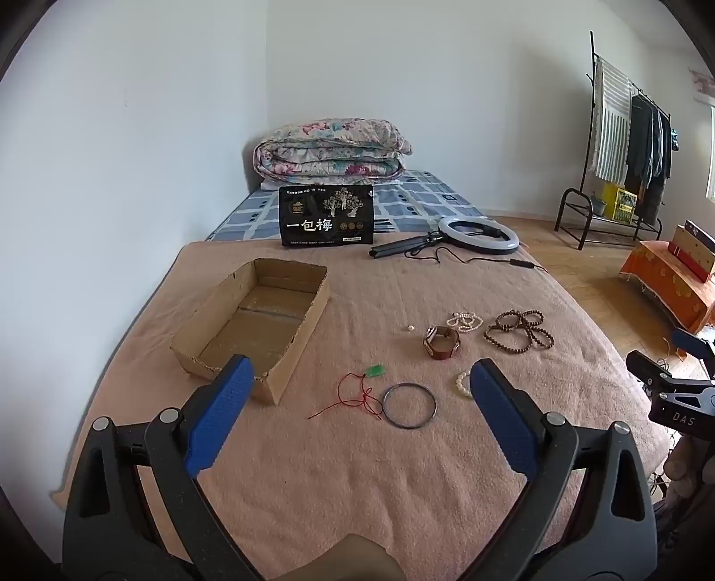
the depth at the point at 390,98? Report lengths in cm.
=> approximately 159.0cm
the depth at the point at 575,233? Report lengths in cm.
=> approximately 177.4cm
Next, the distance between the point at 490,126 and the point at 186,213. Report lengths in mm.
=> approximately 2074mm
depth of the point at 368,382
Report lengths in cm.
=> approximately 37.8cm
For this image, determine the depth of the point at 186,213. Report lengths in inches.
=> approximately 27.5in
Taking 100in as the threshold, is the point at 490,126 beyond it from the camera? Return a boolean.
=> false
